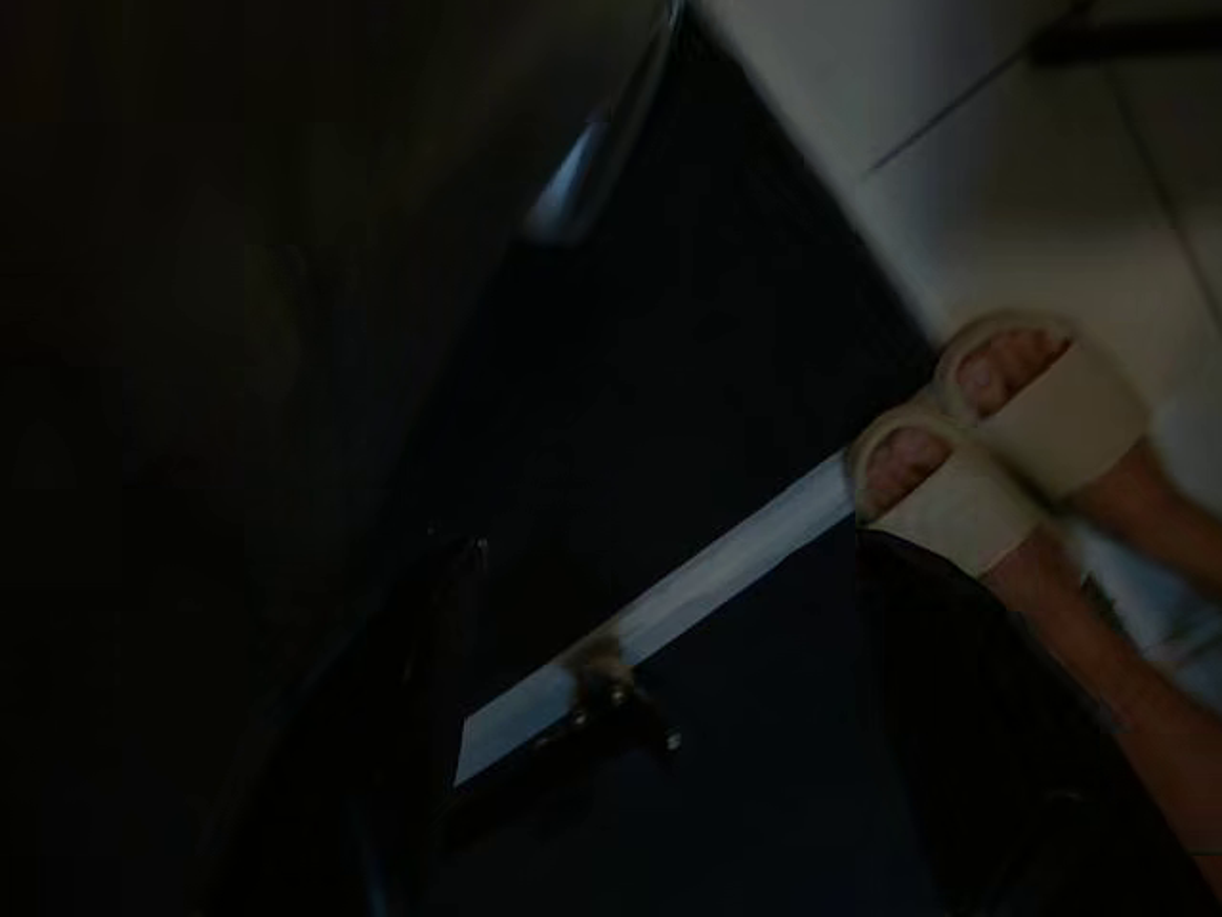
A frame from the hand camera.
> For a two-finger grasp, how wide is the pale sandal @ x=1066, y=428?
13.2 cm
